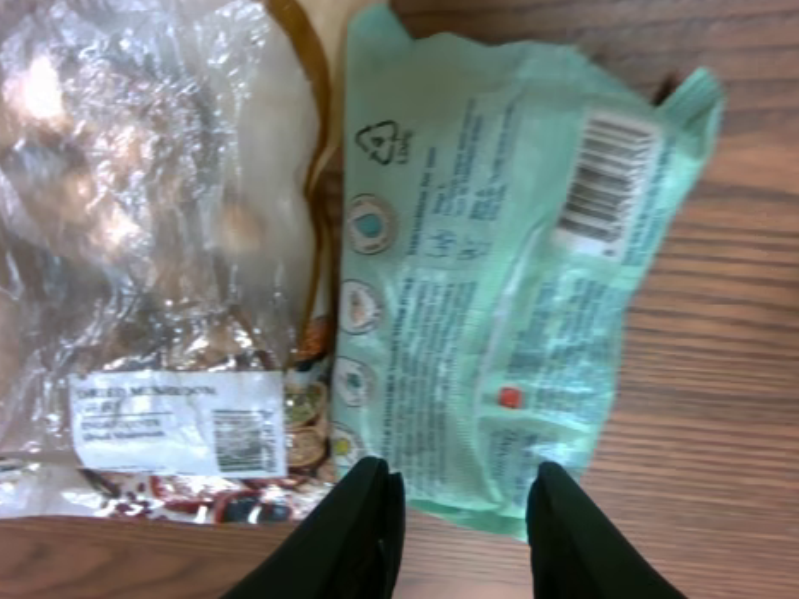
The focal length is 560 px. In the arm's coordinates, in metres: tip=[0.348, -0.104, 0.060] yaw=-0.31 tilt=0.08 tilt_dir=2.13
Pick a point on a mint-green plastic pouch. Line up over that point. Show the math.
Mint-green plastic pouch: pixel (491, 274)
Going straight down, the gripper lands at: (463, 384)
Offset right in the picture ~ 0.005 m
Offset up in the picture ~ 0.026 m
Picture right, in the arm's axes = (cos(yaw), sin(yaw)) = (cos(-0.31), sin(-0.31)) = (0.952, -0.305)
Picture up, in the arm's axes = (-sin(yaw), cos(yaw)) = (0.305, 0.952)
Move = offset right * picture right + offset up * picture up = 0.005 * (0.952, -0.305) + 0.026 * (0.305, 0.952) = (0.013, 0.023) m
New position = tip + move = (0.348, -0.104) + (0.013, 0.023) = (0.361, -0.081) m
Distance to move = sqrt(0.013**2 + 0.023**2) = 0.026 m
Lined up before the move (within 0.02 m)? 0.026 >= 0.02, so no
